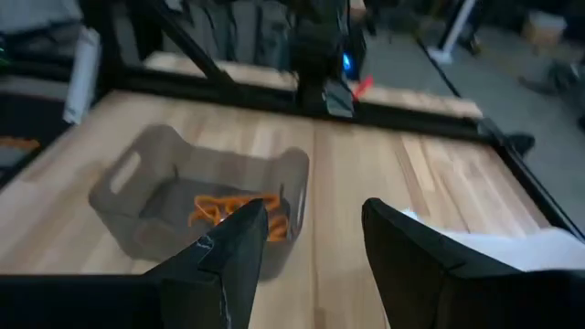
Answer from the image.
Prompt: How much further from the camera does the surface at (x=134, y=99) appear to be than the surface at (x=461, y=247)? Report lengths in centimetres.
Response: About 46.3 centimetres.

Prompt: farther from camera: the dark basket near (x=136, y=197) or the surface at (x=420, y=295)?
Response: The dark basket near (x=136, y=197) is the farther one.

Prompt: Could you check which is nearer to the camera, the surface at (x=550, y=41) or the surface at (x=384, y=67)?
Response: The surface at (x=384, y=67).

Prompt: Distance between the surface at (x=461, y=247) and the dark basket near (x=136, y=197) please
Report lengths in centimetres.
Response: Around 34.5 centimetres.

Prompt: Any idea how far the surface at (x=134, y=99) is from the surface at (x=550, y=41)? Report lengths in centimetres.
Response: Close to 576.3 centimetres.

